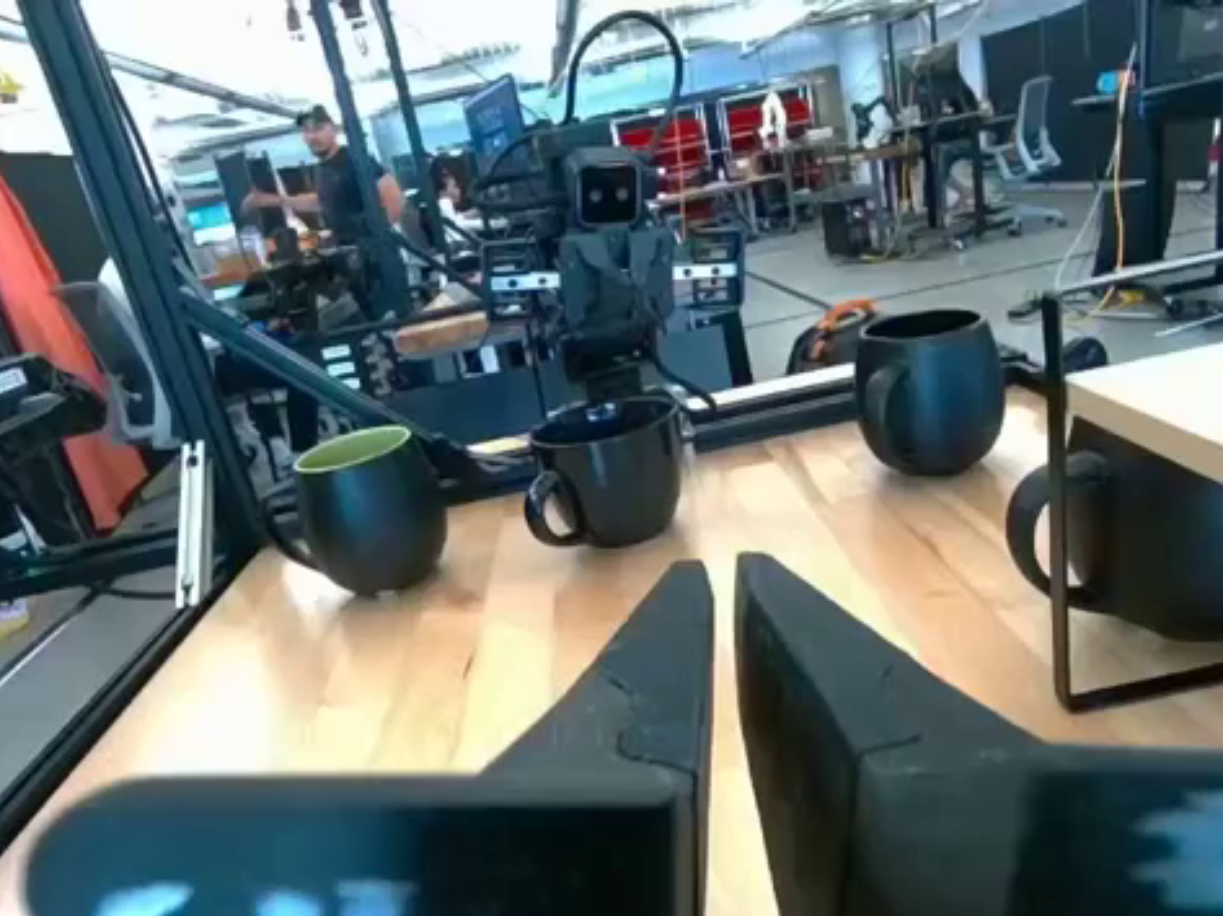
(1) With an aperture of 160 mm, is the gripper wide enough for the mug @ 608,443? Reply YES or NO.
Solution: YES
(2) Hey, how would you shift the mug @ 608,443 so it ends up where the handle @ 552,487 is? Use the camera's left/right, up/down and forward/back. (Unit: millimetres) Roughly is fine.
Solution: left: 41 mm; down: 31 mm; forward: 30 mm
